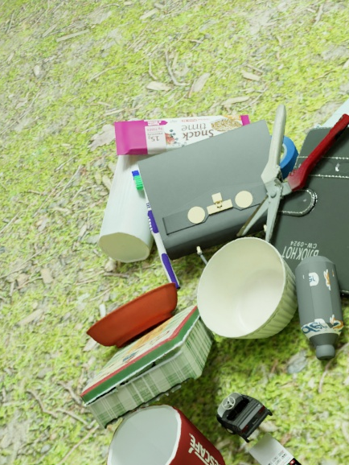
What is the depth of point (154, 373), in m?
0.754
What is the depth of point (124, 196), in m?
1.021
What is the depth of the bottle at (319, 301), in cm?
79.0
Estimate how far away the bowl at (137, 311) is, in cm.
88.8
